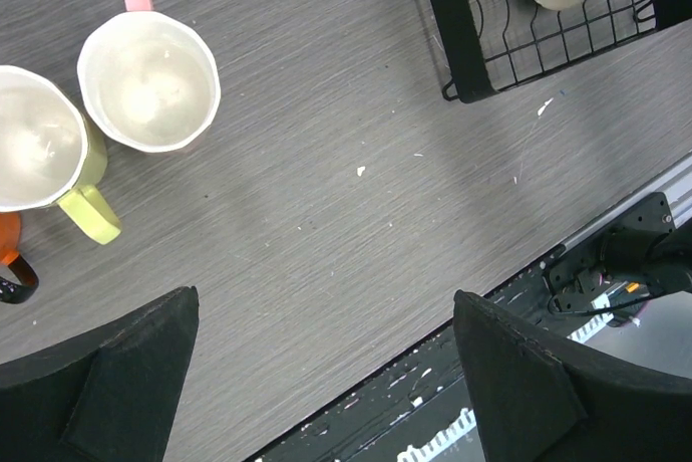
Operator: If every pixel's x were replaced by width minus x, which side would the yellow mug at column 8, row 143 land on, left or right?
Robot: Right
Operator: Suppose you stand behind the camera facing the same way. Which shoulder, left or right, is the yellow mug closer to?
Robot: Left
